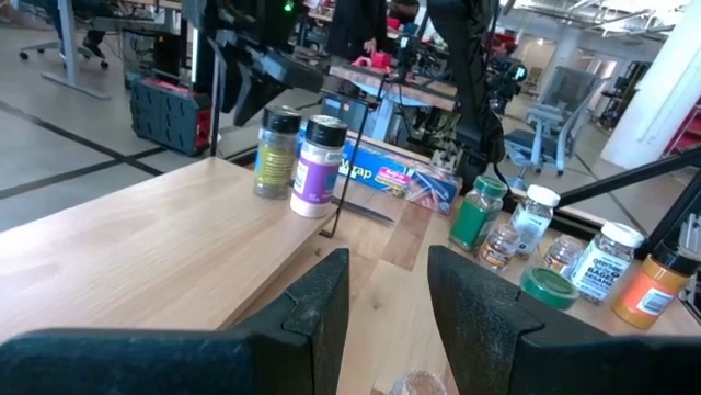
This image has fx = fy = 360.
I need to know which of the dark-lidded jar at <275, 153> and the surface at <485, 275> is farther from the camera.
the dark-lidded jar at <275, 153>
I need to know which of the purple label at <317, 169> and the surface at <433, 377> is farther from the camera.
the purple label at <317, 169>
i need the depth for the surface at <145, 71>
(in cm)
310.3 centimetres
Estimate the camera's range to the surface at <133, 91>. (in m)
2.230 metres
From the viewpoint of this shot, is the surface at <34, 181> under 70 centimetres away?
no
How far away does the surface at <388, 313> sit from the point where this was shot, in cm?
36.8 centimetres
